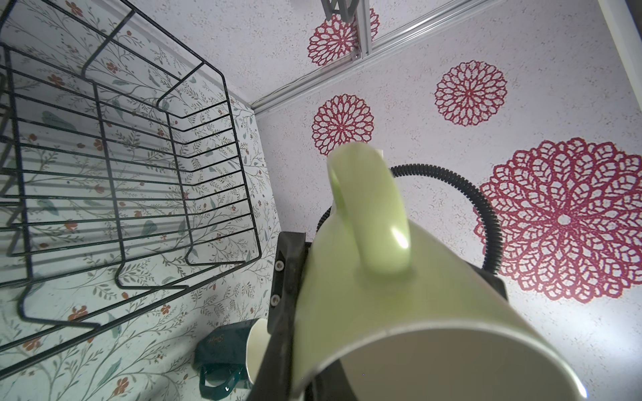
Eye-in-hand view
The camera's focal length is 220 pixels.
Q: distance between the surface at <155, 124> and the surface at <97, 362>? A rough figure will do. about 34 cm
The surface at <436, 124> and the surface at <97, 362>: which is further from the camera? the surface at <436, 124>
Report the depth value at the surface at <155, 124>. A rough figure will do. about 40 cm
In this picture, how far from the camera is the surface at <281, 117>? A rough figure will do. about 83 cm
